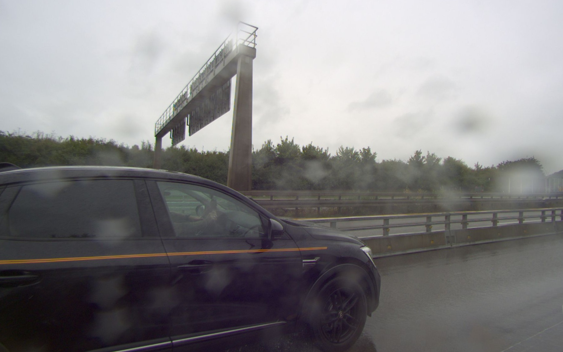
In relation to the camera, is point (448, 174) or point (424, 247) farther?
point (448, 174)

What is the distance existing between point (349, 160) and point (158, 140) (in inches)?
1206

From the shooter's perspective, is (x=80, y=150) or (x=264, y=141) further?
(x=264, y=141)

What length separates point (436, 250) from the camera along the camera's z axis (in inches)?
324

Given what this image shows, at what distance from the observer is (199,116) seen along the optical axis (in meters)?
22.8

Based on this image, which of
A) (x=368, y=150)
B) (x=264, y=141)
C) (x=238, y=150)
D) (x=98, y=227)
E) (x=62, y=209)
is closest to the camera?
(x=62, y=209)

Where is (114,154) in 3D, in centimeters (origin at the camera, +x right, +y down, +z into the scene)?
(-1841, -221, 3398)

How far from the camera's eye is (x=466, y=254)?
8.16 m

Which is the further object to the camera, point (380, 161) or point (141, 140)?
point (380, 161)

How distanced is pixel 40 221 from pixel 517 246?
473 inches

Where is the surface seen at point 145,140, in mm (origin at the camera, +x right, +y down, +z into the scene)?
(-16125, -4013, 36709)

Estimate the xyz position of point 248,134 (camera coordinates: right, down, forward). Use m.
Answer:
(-1.53, -1.85, 14.48)

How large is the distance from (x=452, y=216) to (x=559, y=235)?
594cm

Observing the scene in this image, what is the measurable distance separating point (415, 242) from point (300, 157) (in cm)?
3887

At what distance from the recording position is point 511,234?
31.0ft

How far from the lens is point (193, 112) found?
78.2 feet

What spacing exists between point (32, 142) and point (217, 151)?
21517 mm

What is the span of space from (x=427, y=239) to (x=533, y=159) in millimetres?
91500

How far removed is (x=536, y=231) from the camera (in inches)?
405

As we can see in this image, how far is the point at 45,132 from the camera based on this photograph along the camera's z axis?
36664 mm

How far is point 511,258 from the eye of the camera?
8.70 m

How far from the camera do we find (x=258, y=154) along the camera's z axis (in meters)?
43.5

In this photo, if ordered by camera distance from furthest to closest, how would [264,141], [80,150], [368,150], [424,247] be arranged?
[368,150] > [264,141] > [80,150] > [424,247]
